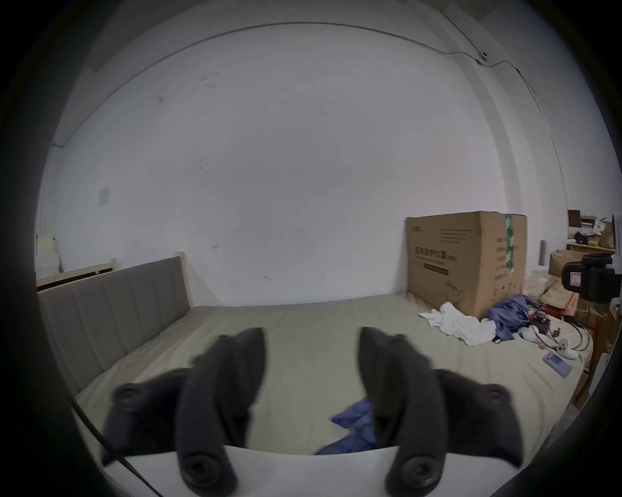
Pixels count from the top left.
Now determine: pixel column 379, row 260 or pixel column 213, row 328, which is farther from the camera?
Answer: Pixel column 379, row 260.
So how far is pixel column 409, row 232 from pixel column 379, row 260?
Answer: About 0.281 m.
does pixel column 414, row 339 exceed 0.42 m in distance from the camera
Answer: Yes.
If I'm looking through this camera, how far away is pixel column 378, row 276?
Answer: About 1.139 m.
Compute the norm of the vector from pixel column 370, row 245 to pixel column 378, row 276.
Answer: About 0.211 m.
